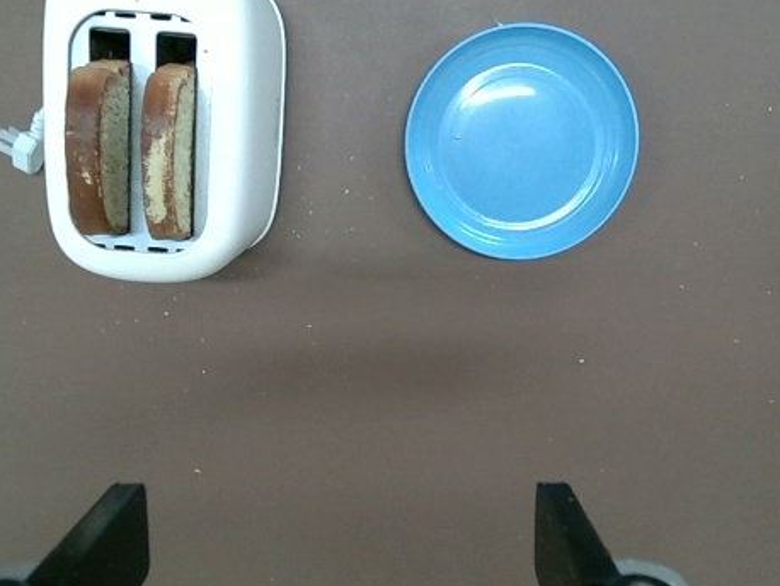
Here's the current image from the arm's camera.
The planar move that aligns the end effector with the slice at column 97, row 103 is 150 mm left and 124 mm up.
